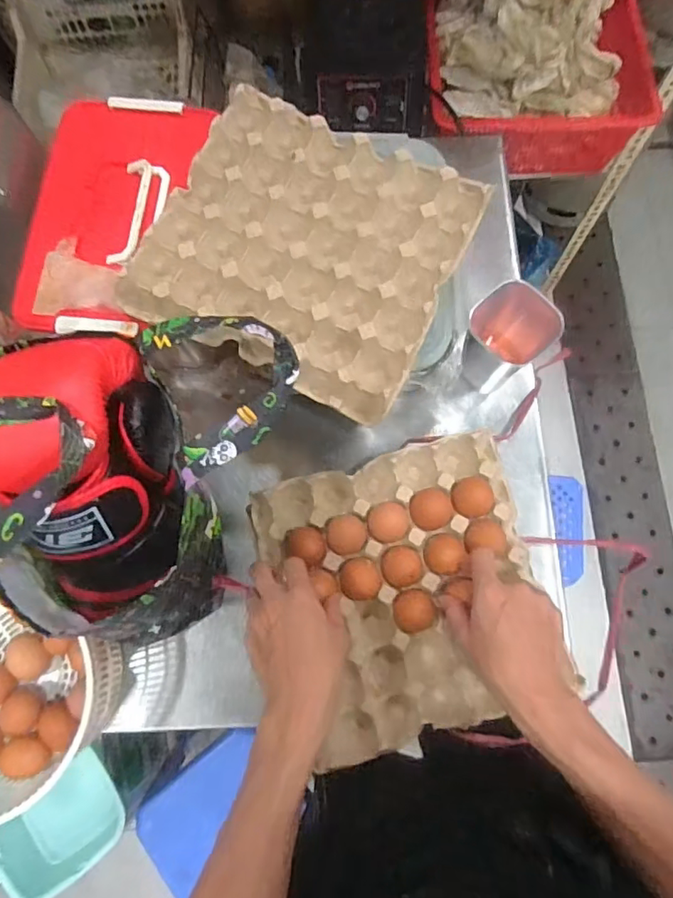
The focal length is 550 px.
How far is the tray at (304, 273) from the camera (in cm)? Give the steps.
Opposite edges: (168, 197), (432, 321)
Real size ≈ 30.4 cm
Size in the image = sqrt((432 - 168)^2 + (321 - 197)^2) = 292 px
Distance from the camera = focal length * real size / size in the image = 550 * 30.4 / 292 = 57.3 cm
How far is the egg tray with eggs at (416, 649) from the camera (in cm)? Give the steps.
Opposite edges: (383, 453), (460, 729)
Real size ≈ 31.3 cm
Size in the image = sqrt((460 - 383)^2 + (729 - 453)^2) = 287 px
Distance from the camera = focal length * real size / size in the image = 550 * 31.3 / 287 = 60.0 cm
